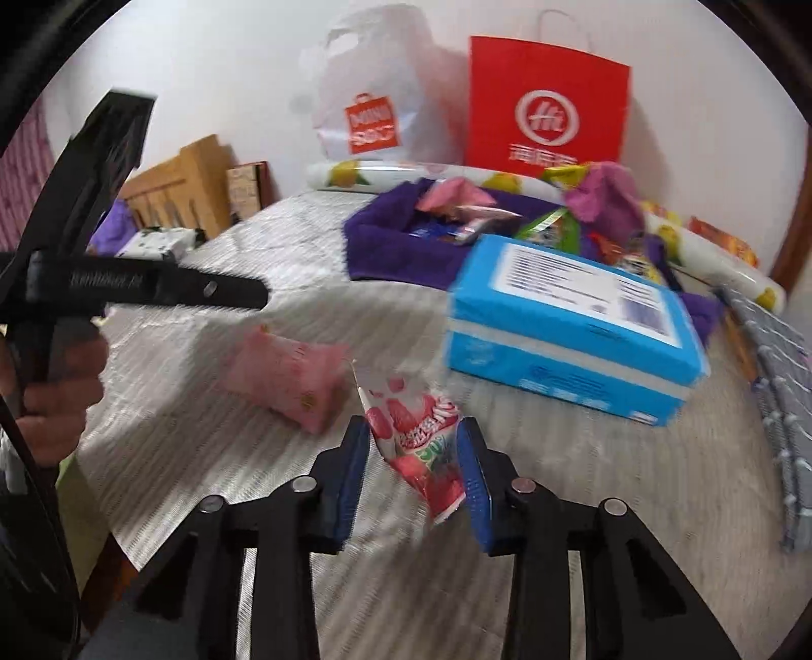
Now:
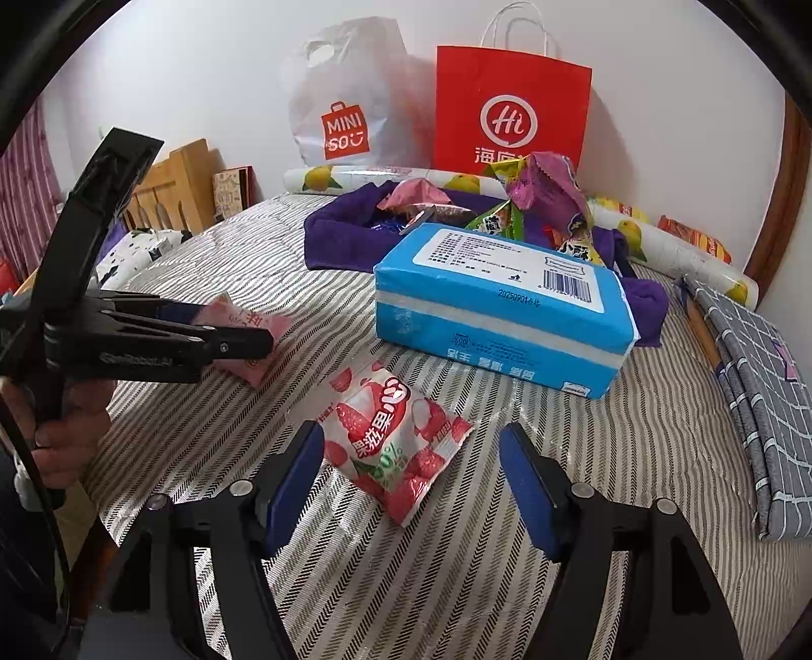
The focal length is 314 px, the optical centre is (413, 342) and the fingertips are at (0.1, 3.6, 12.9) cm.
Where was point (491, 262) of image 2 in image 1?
[569, 288]
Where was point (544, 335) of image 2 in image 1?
[622, 368]
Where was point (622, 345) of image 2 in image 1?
[691, 378]
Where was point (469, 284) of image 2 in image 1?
[556, 317]
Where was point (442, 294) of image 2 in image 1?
[525, 326]
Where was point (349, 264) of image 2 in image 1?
[397, 275]
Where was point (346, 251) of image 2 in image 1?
[394, 260]
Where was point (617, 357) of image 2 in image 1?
[685, 388]
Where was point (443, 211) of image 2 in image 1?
[491, 216]
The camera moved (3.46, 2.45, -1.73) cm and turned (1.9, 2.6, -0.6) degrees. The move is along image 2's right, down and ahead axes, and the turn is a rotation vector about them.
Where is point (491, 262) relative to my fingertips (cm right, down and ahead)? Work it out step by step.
Same point in image 1: (569, 288)
Lens distortion: too large to triangulate
Estimated depth ≈ 18.0 cm
Right of the camera ≈ 4.6 cm
Down from the camera ≈ -4.8 cm
From the fingertips = (right, down, depth) − fingertips = (4.6, -4.8, 18.0) − (0.1, 3.6, 12.9) = (4.5, -8.4, 5.1) cm
If I closed now, would that point be between the fingertips? no
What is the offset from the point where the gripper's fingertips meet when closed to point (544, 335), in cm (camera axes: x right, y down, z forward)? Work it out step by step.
Same point in image 1: (622, 368)
Lens distortion: too large to triangulate
Estimated depth ≈ 16.4 cm
Right of the camera ≈ 7.3 cm
Down from the camera ≈ -0.4 cm
From the fingertips = (right, down, depth) − fingertips = (7.3, -0.4, 16.4) − (0.1, 3.6, 12.9) = (7.2, -4.0, 3.5) cm
If I closed now, would that point be between the fingertips? no
